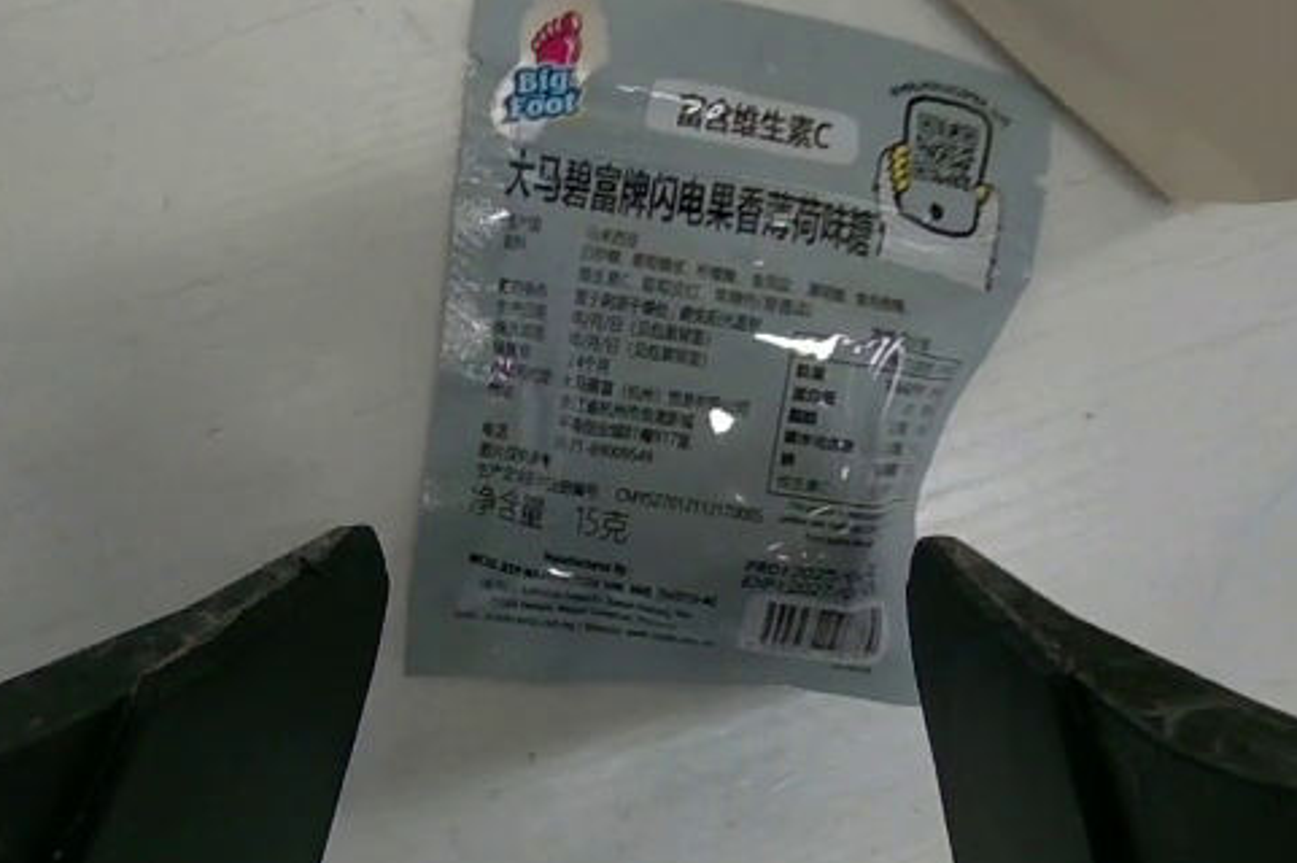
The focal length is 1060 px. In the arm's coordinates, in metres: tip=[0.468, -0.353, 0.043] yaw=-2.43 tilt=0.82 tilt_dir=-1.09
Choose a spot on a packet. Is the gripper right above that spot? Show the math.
Packet: at (742, 225)
Spot straight below the gripper: (621, 538)
Gap right in the image: about 0.018 m
Gap up in the image: about 0.049 m
Image right, in the arm's axes = (cos(yaw), sin(yaw)) = (cos(-2.43), sin(-2.43)) = (-0.757, -0.653)
Image up, in the arm's axes = (-sin(yaw), cos(yaw)) = (0.653, -0.757)
Move = gap right * image right + gap up * image up = 0.018 * (-0.757, -0.653) + 0.049 * (0.653, -0.757) = (0.018, -0.049) m
Goal = tip + move = (0.468, -0.353) + (0.018, -0.049) = (0.486, -0.402) m
Distance to move = sqrt(0.018^2 + (-0.049)^2) = 0.052 m
Lined up (within 0.02 m)? 0.052 >= 0.02, so no
